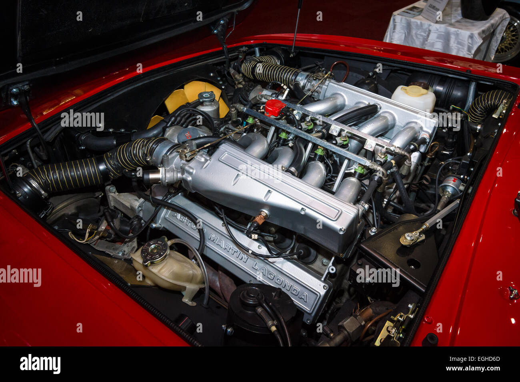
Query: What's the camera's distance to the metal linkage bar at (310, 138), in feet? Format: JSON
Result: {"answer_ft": 3.8}
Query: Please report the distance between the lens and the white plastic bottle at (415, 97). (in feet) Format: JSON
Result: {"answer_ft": 4.4}
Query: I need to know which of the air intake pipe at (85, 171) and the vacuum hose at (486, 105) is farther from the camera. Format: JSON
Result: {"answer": "vacuum hose"}
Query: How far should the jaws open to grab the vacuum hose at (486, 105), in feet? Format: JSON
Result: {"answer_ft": 0.2}
